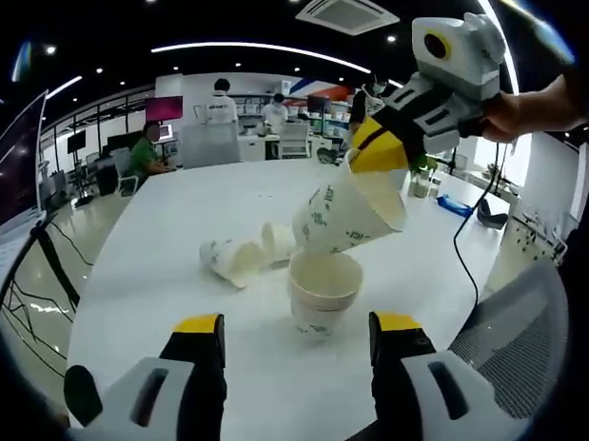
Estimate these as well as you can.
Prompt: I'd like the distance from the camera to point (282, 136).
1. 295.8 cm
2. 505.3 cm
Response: 1.

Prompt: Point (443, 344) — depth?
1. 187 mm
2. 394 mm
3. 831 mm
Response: 1.

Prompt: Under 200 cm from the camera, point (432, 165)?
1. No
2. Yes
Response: 2.

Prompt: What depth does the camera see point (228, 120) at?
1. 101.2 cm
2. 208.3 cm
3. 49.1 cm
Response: 2.

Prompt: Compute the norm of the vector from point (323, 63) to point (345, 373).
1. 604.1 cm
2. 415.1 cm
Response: 1.

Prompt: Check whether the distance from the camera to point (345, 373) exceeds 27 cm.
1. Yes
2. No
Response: 2.

